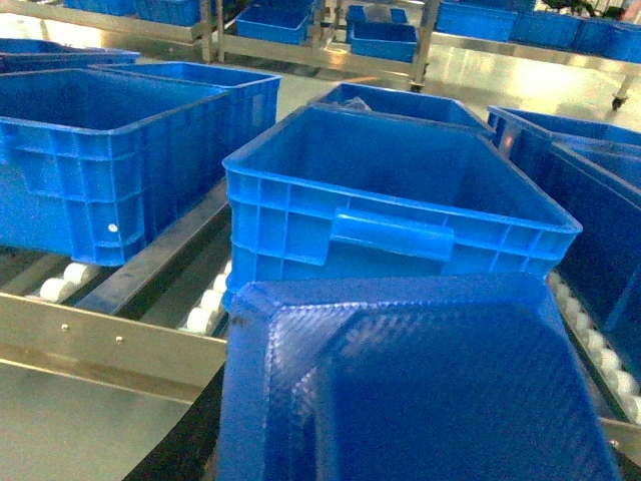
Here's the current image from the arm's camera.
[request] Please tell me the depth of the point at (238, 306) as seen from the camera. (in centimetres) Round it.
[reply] 9 centimetres
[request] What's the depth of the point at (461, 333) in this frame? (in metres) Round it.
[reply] 0.08 metres
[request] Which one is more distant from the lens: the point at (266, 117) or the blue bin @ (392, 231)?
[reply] The point at (266, 117)
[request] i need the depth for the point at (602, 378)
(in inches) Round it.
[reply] 18 inches
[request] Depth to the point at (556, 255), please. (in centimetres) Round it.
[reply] 35 centimetres
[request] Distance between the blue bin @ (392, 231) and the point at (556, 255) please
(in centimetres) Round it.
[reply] 15 centimetres
